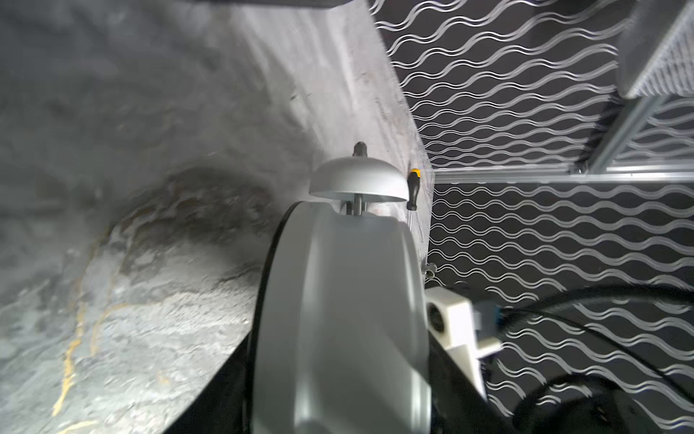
(1) How far apart are the spot at <601, 77> and the spot at <261, 20> in real space, point to point?
1. 975 mm 2. 604 mm
Solution: 2
(2) Estimate the true distance between the spot at <69, 406> and the spot at <523, 352>.
1. 1382 mm 2. 816 mm 3. 482 mm 4. 285 mm
Solution: 2
(3) By how much does the camera's distance to the spot at <523, 352> exceed its distance to the spot at <442, 367>?
1. 289 mm 2. 545 mm
Solution: 2
(4) I want to know how far the spot at <221, 21> is from the spot at <120, 137>.
1. 59 mm 2. 163 mm 3. 98 mm 4. 270 mm
Solution: 3
(5) Can you tell if the spot at <261, 20> is closer to the camera than the spot at <69, 406>?
1. No 2. Yes
Solution: 1
(6) Work out how far the spot at <221, 21> is from the camera's viewpoint.
1. 163 mm 2. 87 mm
Solution: 1
